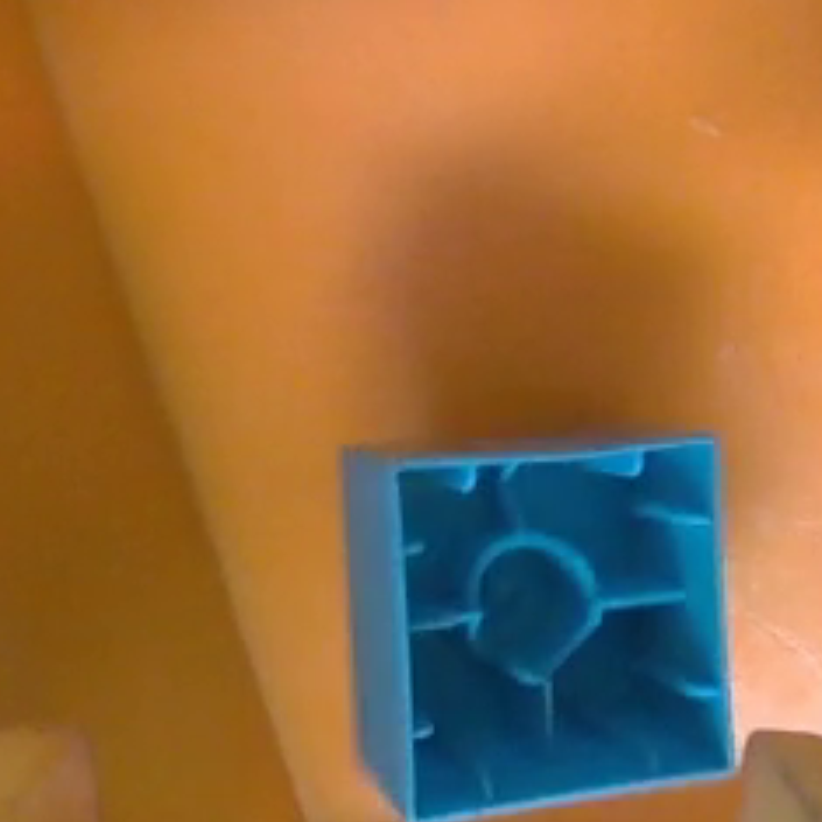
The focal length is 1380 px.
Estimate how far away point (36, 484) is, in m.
0.13
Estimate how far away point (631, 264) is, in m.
0.14
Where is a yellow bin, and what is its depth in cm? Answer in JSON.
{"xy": [12, 8], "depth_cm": 14.4}
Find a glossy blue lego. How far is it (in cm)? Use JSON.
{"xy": [533, 582], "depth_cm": 13.1}
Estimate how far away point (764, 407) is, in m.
0.14
